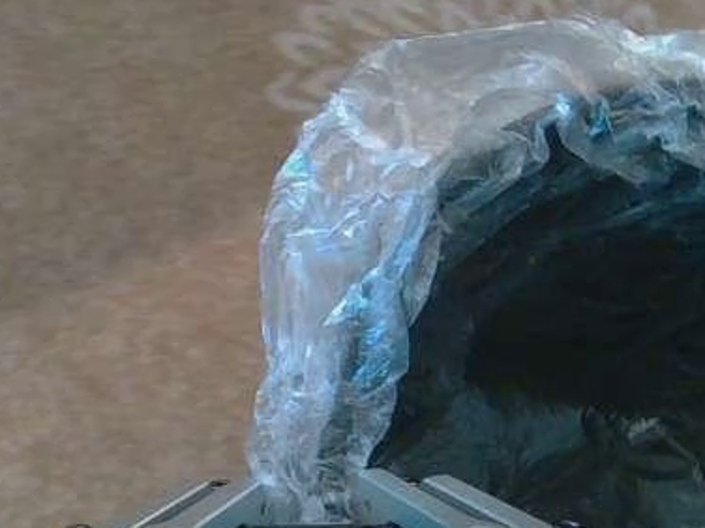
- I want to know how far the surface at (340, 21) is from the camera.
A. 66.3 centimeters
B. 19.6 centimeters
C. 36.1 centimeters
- A
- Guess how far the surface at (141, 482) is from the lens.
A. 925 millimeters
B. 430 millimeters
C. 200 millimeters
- B
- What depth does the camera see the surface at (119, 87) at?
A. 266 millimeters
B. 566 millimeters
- B
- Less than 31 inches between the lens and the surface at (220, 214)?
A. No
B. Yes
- B
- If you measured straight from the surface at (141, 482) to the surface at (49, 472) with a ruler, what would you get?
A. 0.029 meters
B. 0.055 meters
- B
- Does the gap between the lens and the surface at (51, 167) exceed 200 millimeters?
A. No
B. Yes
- B
